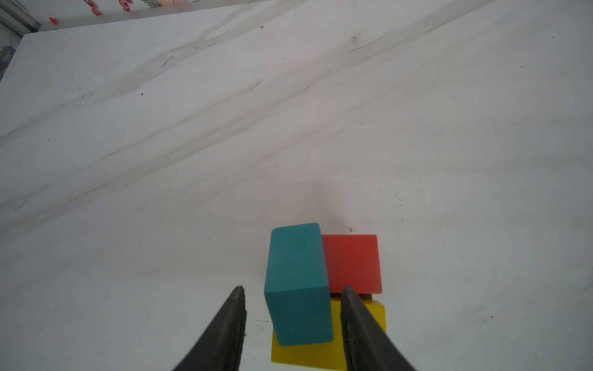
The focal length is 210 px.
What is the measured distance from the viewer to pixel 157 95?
257mm

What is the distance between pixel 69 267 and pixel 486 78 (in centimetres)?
45.0

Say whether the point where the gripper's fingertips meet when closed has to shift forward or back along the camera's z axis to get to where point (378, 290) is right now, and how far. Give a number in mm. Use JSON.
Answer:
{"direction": "forward", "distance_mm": 20}

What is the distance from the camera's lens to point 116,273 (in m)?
0.20

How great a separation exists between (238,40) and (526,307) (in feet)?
1.20

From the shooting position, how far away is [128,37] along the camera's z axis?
0.30 m

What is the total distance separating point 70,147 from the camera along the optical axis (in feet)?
0.82

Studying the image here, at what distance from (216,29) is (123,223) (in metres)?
0.25

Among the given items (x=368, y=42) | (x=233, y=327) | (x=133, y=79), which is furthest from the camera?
(x=133, y=79)

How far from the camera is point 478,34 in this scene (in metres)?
0.22

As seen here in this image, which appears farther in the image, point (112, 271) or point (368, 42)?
point (368, 42)

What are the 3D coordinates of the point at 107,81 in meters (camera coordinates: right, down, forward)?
(-0.248, -0.123, 0.276)

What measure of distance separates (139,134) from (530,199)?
387mm

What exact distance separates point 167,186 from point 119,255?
0.07 meters

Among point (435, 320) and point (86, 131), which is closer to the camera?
point (435, 320)

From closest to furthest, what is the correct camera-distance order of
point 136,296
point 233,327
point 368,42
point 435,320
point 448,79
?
point 233,327, point 435,320, point 136,296, point 448,79, point 368,42

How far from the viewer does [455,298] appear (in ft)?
0.52

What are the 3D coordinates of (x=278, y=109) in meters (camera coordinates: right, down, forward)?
(-0.017, -0.072, 0.228)

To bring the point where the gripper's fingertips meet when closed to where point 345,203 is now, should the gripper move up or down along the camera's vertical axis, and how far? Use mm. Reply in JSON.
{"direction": "up", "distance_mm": 31}

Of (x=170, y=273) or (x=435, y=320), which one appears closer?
(x=435, y=320)

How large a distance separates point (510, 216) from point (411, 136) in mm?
97

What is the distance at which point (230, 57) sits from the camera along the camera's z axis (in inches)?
10.19

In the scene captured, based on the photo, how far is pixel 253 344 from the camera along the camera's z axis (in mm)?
167

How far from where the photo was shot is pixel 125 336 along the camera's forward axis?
7.14 inches

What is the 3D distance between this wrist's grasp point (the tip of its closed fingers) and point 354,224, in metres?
0.10

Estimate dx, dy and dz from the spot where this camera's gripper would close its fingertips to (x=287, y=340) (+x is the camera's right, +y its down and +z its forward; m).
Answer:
(-0.002, 0.026, 0.012)

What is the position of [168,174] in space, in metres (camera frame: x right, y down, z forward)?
(-0.134, -0.005, 0.222)
